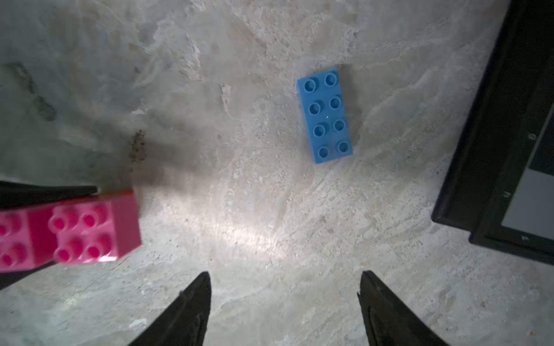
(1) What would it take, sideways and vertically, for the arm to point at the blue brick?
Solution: Right by 3.2cm and up by 5.7cm.
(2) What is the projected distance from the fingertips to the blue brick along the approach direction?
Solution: 8.9cm.
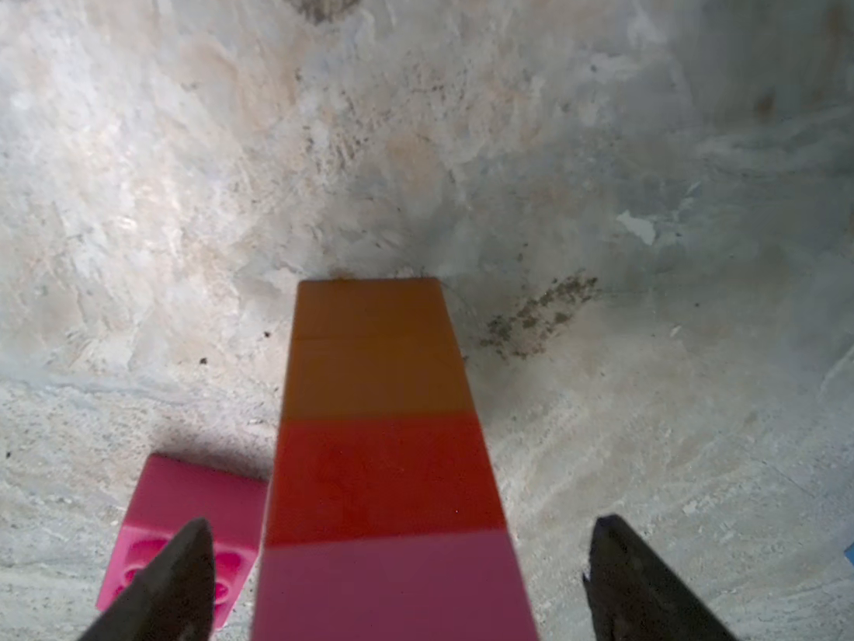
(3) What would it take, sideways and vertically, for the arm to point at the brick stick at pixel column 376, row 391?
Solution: Left by 0.3cm and up by 2.7cm.
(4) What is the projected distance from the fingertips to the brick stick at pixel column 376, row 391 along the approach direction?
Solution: 0.7cm.
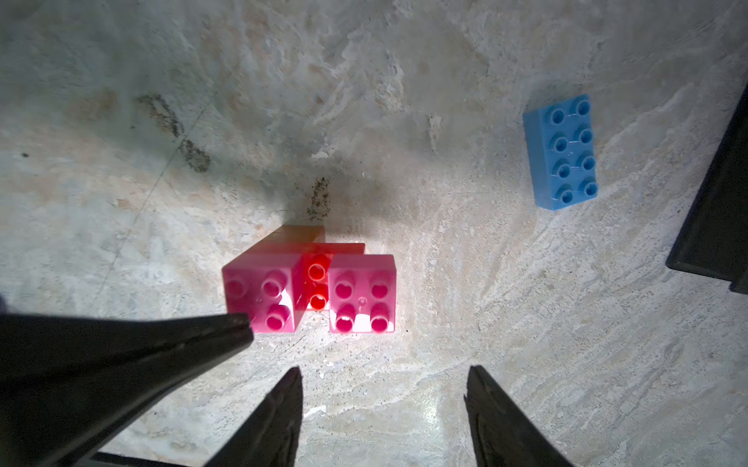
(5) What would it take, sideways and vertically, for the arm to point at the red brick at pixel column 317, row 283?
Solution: Left by 3.4cm and up by 0.4cm.
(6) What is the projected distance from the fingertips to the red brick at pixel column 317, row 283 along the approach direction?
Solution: 4.7cm.
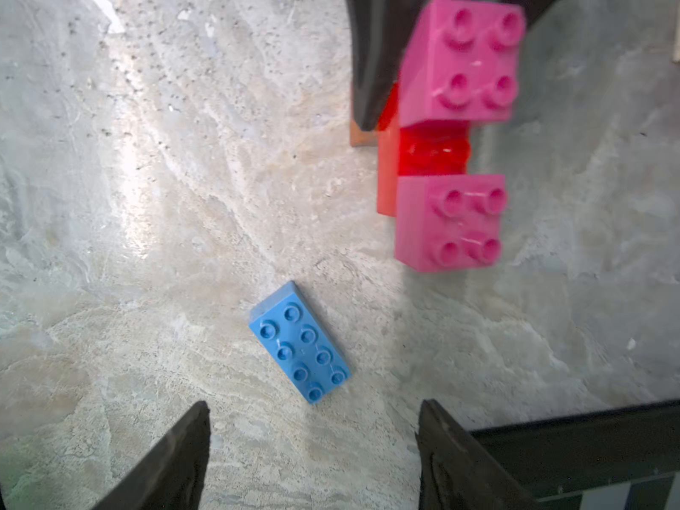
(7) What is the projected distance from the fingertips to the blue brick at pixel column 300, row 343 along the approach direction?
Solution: 6.1cm.
